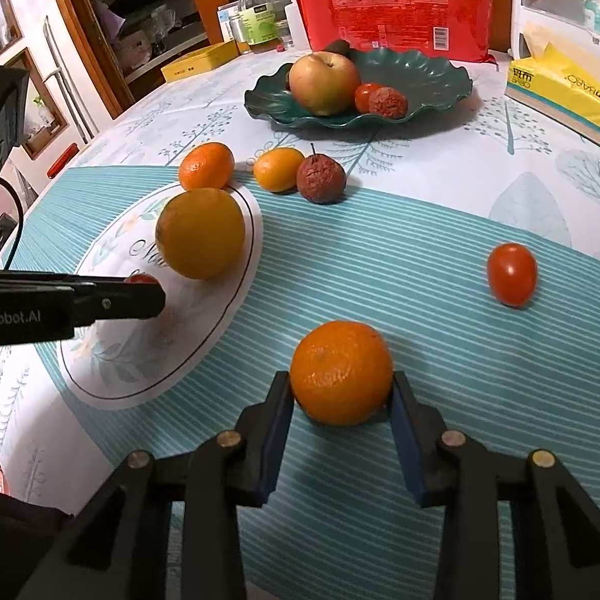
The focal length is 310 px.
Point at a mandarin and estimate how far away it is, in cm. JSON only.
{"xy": [341, 371], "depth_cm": 10.1}
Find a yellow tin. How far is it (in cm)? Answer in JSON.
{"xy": [198, 63], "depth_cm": 48.6}
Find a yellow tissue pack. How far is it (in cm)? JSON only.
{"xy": [566, 91], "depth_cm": 19.7}
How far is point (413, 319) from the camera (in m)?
0.15
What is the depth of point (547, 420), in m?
0.11
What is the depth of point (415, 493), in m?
0.07
